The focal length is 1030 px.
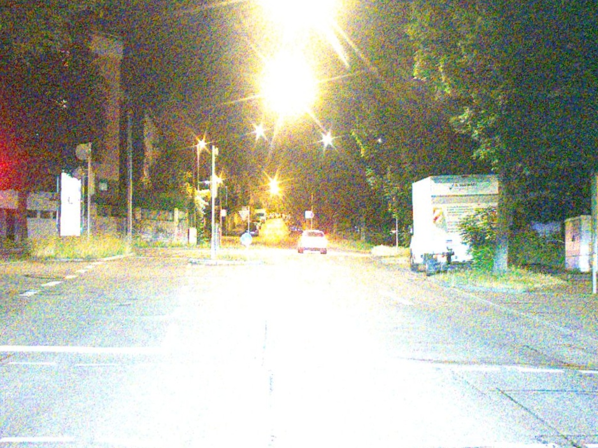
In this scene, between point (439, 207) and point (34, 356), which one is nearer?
point (34, 356)

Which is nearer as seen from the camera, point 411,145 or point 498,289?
point 498,289

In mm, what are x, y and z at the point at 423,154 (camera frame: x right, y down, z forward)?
(5179, -2736, 42658)

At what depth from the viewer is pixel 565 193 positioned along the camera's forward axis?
53758 millimetres

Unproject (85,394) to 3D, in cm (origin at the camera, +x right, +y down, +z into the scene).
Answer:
(-193, 148, 932)

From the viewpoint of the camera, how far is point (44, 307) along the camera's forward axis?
18790 mm

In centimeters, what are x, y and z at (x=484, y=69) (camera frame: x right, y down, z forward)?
(544, -433, 3021)

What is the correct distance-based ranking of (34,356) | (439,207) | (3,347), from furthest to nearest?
(439,207), (3,347), (34,356)

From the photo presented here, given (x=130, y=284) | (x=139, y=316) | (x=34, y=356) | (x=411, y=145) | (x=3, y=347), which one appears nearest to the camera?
(x=34, y=356)

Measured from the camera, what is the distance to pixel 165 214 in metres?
72.1

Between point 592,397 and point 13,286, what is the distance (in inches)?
675

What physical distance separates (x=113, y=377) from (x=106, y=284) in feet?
49.1

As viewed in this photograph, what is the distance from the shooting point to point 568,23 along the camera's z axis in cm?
2618

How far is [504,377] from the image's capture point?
10.7m

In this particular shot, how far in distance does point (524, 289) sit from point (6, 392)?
55.8ft

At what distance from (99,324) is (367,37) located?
94.9ft

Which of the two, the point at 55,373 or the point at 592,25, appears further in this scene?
the point at 592,25

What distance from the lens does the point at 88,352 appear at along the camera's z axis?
40.8 feet

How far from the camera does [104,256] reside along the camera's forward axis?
38.9 meters

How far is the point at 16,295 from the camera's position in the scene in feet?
69.2

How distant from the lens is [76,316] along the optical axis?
1692cm

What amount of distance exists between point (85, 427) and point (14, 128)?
143 feet

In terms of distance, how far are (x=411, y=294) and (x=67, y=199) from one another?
118 feet
